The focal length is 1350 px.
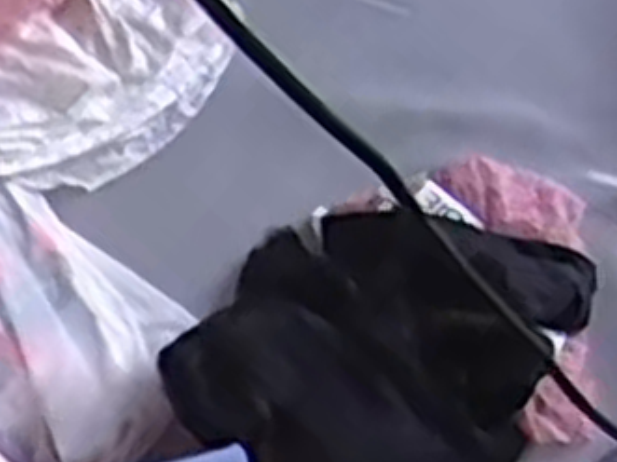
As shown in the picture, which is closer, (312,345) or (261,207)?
(312,345)

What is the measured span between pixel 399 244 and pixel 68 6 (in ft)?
1.33

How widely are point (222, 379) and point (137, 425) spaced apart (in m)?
0.08

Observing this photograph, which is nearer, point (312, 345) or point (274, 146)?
point (312, 345)

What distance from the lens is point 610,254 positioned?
44.62 inches

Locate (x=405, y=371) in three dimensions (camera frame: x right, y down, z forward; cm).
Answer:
(7.5, 10.9, 105.9)

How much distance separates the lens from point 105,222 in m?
1.19

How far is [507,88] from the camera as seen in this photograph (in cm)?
127.7

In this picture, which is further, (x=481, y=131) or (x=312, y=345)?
(x=481, y=131)

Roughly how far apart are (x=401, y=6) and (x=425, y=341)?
0.37 metres

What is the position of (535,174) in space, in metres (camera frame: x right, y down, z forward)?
(0.197, -0.050, 1.172)

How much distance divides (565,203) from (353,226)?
0.593 feet

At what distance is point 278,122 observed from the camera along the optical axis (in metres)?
1.20

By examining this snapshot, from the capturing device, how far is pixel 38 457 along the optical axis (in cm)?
102.3

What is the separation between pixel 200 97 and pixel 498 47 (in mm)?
283

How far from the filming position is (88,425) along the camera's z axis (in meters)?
1.02

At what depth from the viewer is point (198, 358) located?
1042 mm

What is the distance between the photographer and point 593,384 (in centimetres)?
109.9

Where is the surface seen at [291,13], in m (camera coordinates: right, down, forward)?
(-0.017, -0.218, 1.342)

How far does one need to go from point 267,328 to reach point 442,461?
0.550 feet

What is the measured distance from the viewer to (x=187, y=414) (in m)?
1.04
